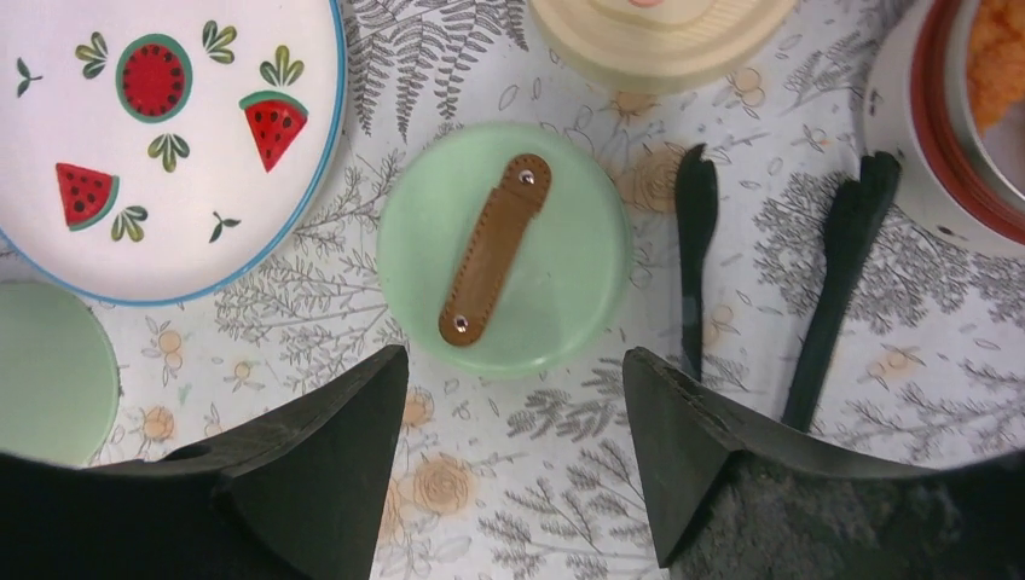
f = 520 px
Operator: From the image, estimate how long the brown stitched strap really is. Measure in cm. Leave out the unit.
Robot: 8.2
Operator: With the gripper opened to 8cm, will the green lid fit between the fingers?
Robot: no
Operator: In this picture, how far from the camera is the brown stitched strap in cm? Leave out the unit.
Robot: 19.8
Operator: How wide does the brown stitched strap measure in cm? Leave out the unit.
Robot: 1.9
